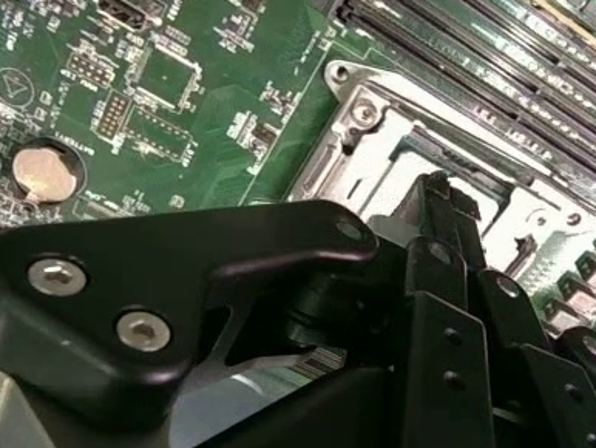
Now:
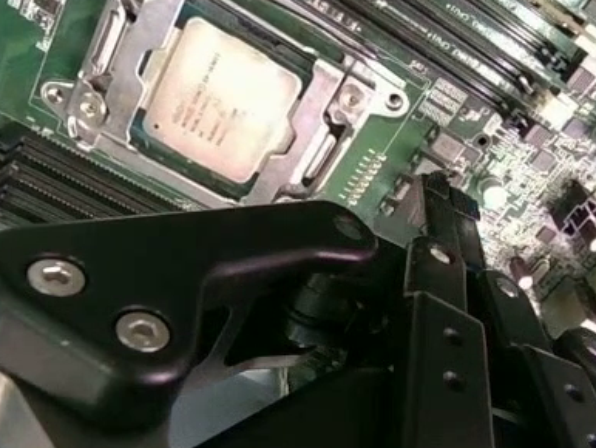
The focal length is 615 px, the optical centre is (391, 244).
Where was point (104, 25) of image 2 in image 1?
[320, 157]
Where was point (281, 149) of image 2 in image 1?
hidden
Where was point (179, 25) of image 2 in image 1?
[392, 157]
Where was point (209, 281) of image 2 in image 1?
on the gripper
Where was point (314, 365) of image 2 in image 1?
on the gripper
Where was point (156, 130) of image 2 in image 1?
hidden
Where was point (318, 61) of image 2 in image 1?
[516, 188]
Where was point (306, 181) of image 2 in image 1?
hidden
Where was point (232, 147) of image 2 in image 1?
hidden
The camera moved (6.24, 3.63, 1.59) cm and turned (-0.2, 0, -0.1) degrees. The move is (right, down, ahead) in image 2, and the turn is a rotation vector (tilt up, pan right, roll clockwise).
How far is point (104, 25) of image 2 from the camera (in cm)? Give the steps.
Same point in image 1: (320, 157)
Lens distortion: small
Corrected for the turn = (320, 157) rotated by (0.2, 0, 0.1) degrees = (320, 155)
Disparity in x = 320 - 104 = 216 px
Pixels from centre = 320 - 391 = -71 px
Depth = (focal length * move right - pixels from centre * move ahead) / disparity = (615 * 6.24 - (-71) * 1.59) / 216 = (3837.6 - (-112.89)) / 216 = 3950.49 / 216 = 18.3 cm
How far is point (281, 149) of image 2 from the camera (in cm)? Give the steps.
Same point in image 1: hidden, so can't triangulate
Estimated depth: about 19.9 cm
